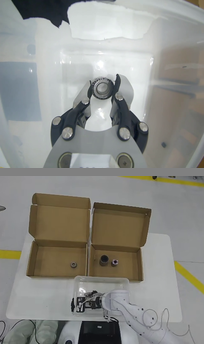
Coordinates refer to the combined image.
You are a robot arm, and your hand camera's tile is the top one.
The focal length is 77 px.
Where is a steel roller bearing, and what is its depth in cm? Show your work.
Pixel: (102, 89)
Edges: (102, 77), (102, 99)
Apparent span = 99 - 77 = 22 px
Physical span ≈ 3.7 cm
Distance from the camera = focal length × physical span / apparent span = 77 × 3.7 / 22 = 13.0 cm
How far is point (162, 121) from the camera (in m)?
0.12
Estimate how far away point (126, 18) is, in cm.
12.5
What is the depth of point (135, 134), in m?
0.06
